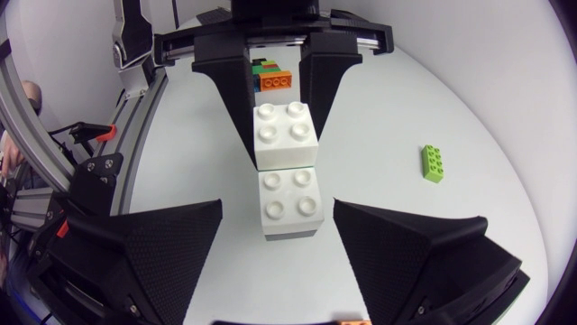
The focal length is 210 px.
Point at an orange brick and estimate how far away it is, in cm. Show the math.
Location: (275, 80)
Endpoints: (260, 82), (290, 78)
Apparent span = sqrt((290 - 260)**2 + (82 - 78)**2) = 30 px
Actual span ~ 5.9 cm
Distance = focal length * actual span / apparent span = 210 * 5.9 / 30 = 41.3 cm
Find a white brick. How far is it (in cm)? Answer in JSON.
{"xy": [285, 134], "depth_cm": 10.3}
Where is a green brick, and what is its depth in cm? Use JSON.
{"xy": [429, 153], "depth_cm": 27.4}
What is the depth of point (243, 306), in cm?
15.8
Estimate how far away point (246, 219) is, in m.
0.223
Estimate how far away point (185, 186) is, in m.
0.246
